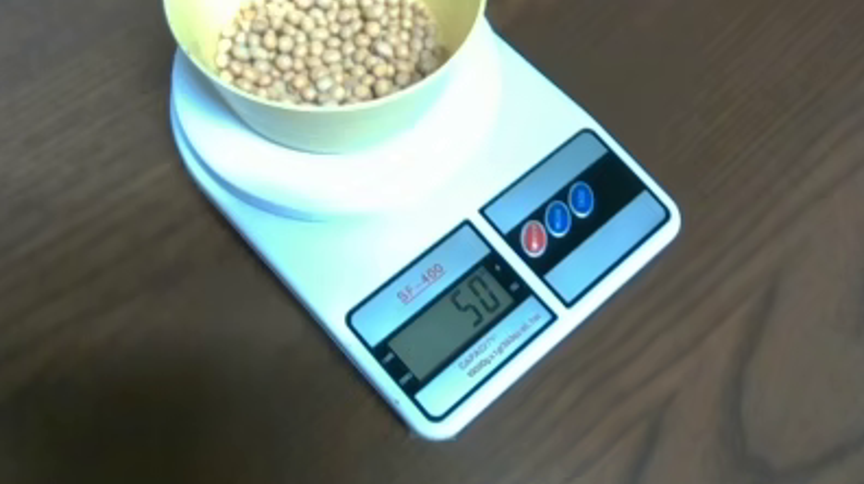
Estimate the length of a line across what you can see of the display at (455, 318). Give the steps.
True size: about 5.0 cm
Opposite edges: (404, 362), (498, 283)
Size in pixels = sqrt((498 - 404)^2 + (362 - 283)^2) = 123 px
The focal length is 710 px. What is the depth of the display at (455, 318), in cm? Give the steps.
Distance from the camera = focal length * true size / size in pixels = 710 * 5.0 / 123 = 28.9 cm
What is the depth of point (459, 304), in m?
0.28
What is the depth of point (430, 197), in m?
0.29
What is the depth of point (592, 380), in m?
0.29
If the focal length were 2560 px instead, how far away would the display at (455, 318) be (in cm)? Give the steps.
Distance from the camera = focal length * true size / size in pixels = 2560 * 5.0 / 123 = 104.1 cm
